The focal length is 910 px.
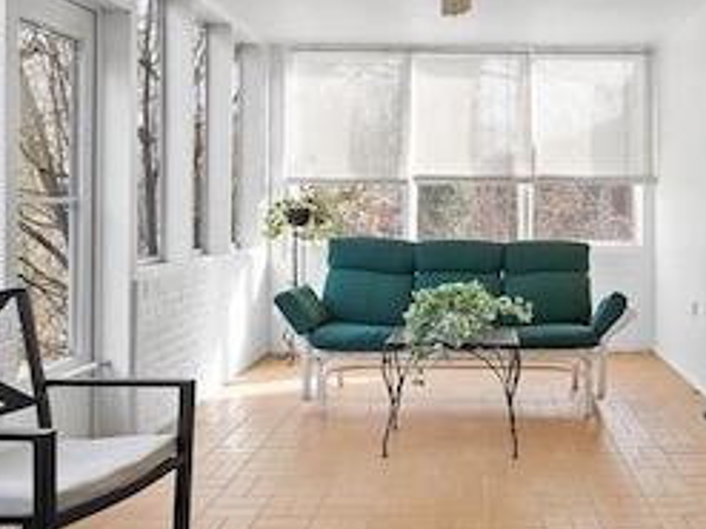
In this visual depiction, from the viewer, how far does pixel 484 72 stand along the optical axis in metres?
6.77

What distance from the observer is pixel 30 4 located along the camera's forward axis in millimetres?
3759

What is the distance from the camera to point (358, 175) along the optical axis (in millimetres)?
6960

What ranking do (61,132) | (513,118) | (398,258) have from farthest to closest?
(513,118)
(398,258)
(61,132)

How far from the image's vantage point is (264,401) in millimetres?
5427

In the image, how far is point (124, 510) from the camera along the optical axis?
3.68m

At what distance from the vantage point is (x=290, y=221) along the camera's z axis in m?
6.60

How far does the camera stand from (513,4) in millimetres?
5242

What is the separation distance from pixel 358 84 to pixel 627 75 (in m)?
2.05

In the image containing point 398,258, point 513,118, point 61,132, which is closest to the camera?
point 61,132

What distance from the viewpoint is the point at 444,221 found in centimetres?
699

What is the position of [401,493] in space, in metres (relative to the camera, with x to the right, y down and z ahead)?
(0.21, 0.89, 3.69)

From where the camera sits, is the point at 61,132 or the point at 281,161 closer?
the point at 61,132

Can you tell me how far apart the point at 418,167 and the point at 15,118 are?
396 centimetres

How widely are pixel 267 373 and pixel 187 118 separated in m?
1.88

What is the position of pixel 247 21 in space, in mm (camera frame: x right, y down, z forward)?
(-670, -1613, 6100)

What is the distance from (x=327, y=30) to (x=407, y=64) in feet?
2.64

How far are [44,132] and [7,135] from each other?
0.79 m

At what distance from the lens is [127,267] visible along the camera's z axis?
4.40 meters

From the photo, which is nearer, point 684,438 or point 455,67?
point 684,438

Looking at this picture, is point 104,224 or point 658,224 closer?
point 104,224

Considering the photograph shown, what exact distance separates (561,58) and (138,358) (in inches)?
155

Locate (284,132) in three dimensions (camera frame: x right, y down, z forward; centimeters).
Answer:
(-48, -101, 700)
